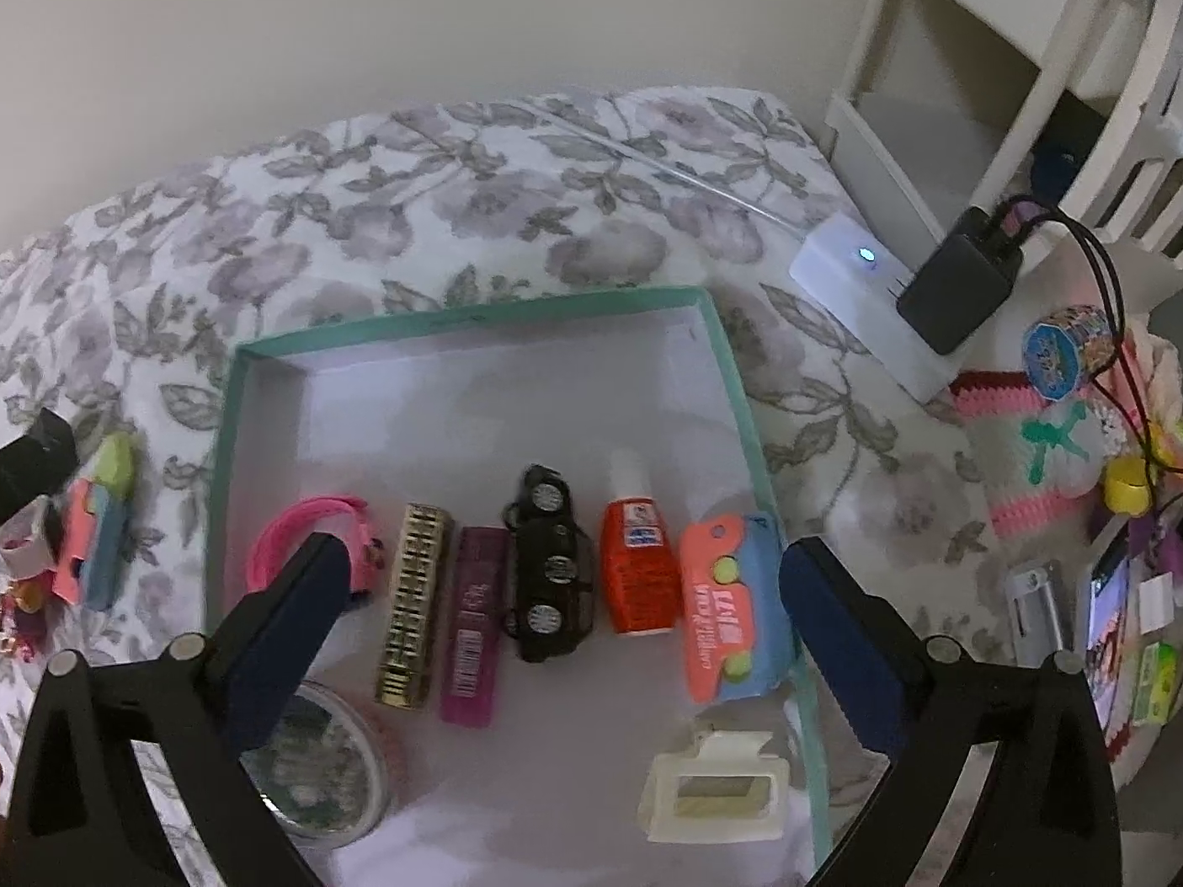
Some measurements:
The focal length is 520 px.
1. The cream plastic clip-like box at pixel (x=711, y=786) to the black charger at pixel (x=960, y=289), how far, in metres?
0.24
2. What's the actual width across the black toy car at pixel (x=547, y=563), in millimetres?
29
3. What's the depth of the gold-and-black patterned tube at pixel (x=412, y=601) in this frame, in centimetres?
18
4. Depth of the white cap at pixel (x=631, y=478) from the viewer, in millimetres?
219
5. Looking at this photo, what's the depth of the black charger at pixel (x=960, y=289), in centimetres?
19
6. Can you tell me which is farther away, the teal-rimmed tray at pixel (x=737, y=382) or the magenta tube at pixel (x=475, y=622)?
teal-rimmed tray
